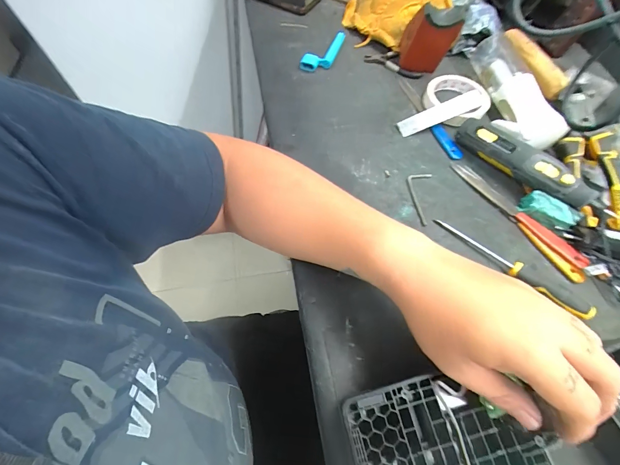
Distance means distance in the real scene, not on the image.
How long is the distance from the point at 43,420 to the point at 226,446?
177mm

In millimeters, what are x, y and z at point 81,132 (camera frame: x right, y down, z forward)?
(-167, -73, 217)

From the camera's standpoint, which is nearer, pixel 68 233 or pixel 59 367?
pixel 59 367

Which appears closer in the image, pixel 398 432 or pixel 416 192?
pixel 398 432

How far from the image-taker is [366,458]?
0.720 ft

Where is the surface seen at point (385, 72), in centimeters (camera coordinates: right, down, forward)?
(13.0, -27.3, 50.9)

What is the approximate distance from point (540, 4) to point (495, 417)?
69.4 cm

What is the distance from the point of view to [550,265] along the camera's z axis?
34.6 centimetres

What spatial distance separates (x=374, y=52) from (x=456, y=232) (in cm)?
36.1

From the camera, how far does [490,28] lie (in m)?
0.509

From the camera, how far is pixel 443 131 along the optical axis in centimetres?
43.1

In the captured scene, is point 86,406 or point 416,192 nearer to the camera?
point 86,406

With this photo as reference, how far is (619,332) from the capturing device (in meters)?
0.313

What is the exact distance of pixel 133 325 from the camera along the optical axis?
234mm

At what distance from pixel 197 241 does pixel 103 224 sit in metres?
0.902

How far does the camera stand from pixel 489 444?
22.4 cm

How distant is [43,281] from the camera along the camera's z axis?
0.574 ft

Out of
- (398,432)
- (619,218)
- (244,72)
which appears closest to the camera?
(398,432)

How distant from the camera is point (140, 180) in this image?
0.826 feet

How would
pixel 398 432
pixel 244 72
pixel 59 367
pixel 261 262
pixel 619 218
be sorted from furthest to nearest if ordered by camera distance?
pixel 261 262 → pixel 244 72 → pixel 619 218 → pixel 398 432 → pixel 59 367

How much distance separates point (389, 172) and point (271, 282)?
772mm

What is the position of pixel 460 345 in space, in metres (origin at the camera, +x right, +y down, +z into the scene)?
(0.102, 0.077, 0.202)

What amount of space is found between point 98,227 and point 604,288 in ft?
1.638
